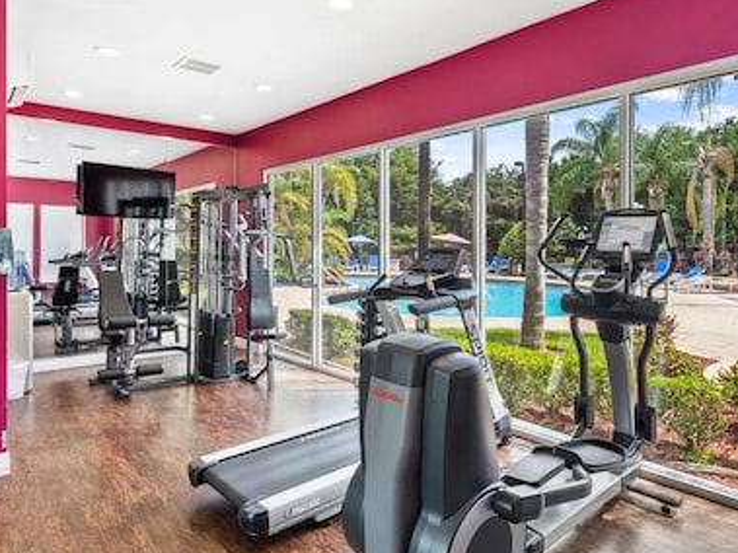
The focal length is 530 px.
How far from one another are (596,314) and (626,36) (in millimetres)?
1757

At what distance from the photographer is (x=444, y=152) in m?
4.58

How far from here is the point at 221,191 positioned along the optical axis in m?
5.62

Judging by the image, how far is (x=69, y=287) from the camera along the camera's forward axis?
6.52 meters

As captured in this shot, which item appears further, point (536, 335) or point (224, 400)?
point (224, 400)

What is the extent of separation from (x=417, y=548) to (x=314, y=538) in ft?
3.76

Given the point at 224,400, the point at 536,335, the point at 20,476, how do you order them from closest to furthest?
the point at 20,476
the point at 536,335
the point at 224,400

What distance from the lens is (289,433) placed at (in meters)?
3.64

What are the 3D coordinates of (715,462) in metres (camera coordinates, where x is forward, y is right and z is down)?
(3.05, 2.01, 1.06)

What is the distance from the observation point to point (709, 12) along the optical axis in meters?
2.74

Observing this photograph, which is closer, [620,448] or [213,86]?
[620,448]

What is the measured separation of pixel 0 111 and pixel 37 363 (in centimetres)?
373

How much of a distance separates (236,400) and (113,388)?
51.8 inches

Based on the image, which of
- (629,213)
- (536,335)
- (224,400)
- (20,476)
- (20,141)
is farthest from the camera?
(20,141)

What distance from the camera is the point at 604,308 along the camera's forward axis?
2.73m

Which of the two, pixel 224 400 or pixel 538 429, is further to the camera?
pixel 224 400

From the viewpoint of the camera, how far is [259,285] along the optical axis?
5.54 metres

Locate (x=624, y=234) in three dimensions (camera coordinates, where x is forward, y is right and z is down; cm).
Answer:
(272, 135, -23)

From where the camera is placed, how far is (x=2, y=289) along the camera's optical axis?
3.31 metres

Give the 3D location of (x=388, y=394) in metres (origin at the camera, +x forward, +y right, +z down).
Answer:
(1.73, 0.07, 0.37)

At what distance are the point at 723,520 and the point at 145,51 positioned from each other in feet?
16.4

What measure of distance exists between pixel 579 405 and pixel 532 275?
128cm

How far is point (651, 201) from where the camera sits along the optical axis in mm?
3217
